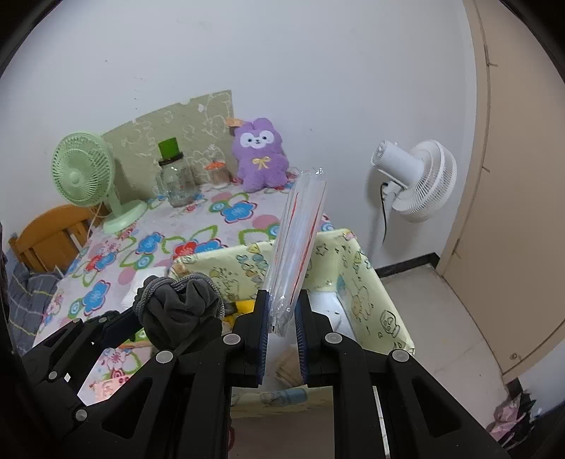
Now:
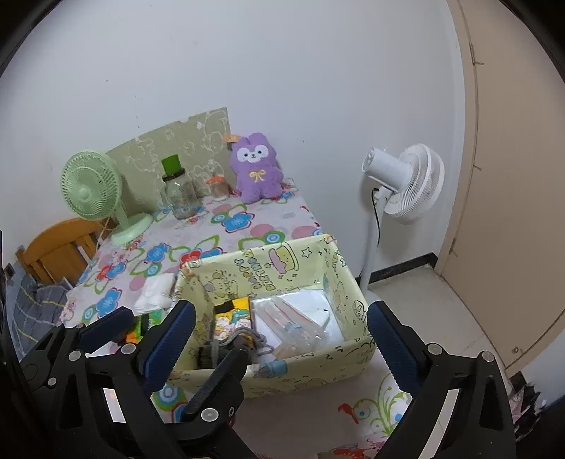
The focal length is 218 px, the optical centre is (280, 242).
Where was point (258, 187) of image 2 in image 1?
[262, 175]
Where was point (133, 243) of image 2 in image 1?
[125, 232]
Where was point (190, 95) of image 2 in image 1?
[193, 76]
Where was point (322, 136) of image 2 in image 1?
[330, 125]
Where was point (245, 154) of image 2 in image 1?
[249, 140]
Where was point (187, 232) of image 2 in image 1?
[183, 221]
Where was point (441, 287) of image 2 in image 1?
[442, 288]
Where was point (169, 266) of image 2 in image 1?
[161, 258]
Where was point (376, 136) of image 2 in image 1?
[387, 130]
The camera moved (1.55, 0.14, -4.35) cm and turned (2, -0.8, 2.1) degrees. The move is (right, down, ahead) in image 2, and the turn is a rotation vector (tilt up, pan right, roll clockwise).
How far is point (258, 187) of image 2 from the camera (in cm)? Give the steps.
In image 1: (262, 175)
Lens distortion: small
With the camera's turn undone = (262, 175) rotated by (-2, 0.8, -2.1) degrees = (263, 184)
Shift in x = 263 - 258 = 5 px, too small to triangulate
Depth by eye ~ 58.0 cm
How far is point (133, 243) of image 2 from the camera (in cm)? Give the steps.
In image 1: (125, 232)
Lens distortion: too large to triangulate
Depth by eye ~ 54.4 cm
